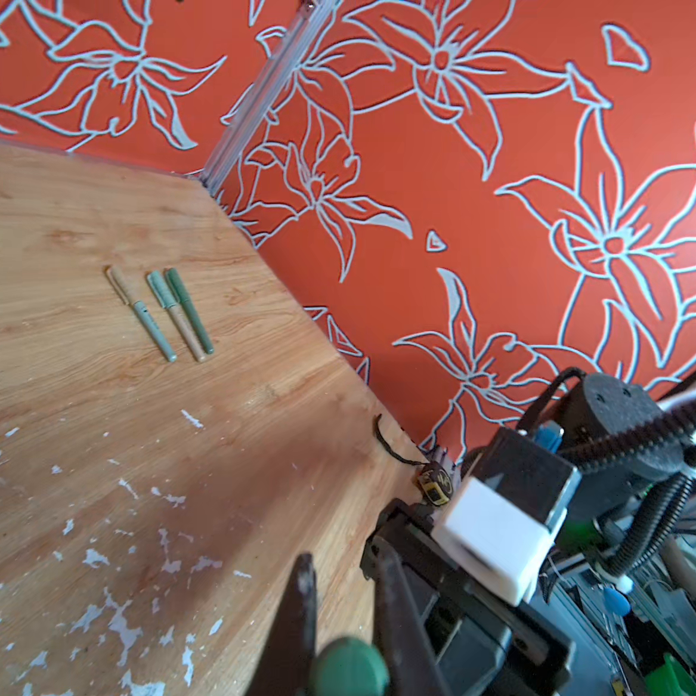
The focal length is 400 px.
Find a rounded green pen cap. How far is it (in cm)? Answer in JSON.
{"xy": [349, 669], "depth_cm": 6.2}
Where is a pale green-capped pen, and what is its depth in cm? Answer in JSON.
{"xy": [170, 274], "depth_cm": 55.4}
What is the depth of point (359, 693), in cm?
5.9
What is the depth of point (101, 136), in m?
0.62
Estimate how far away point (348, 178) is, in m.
0.78
